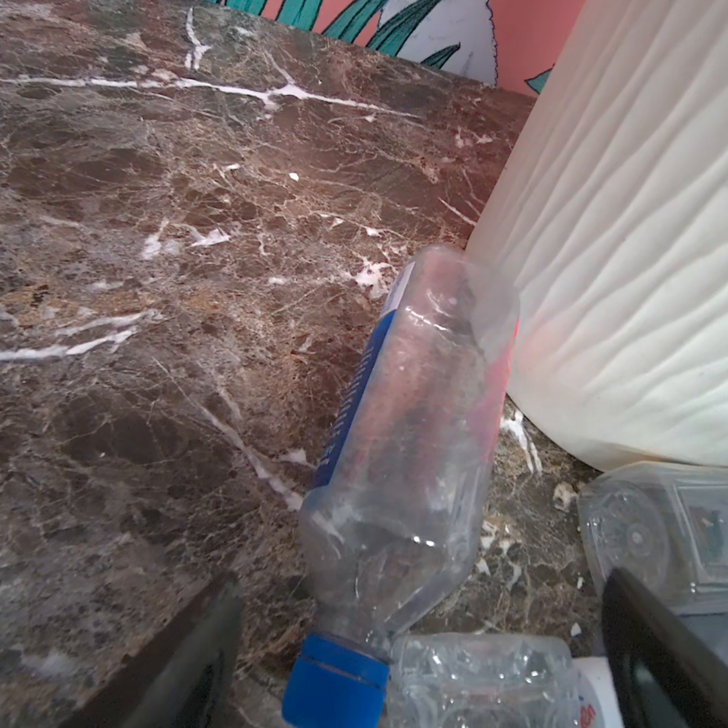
**Sliding the green-capped bottle at (707, 541) straight sideways out of the frame, which way is the shorter trip, left or right?**
right

**A card covers exactly one half of the image, left or right. Which half must it be if the green-capped bottle at (707, 541) is showing?**
left

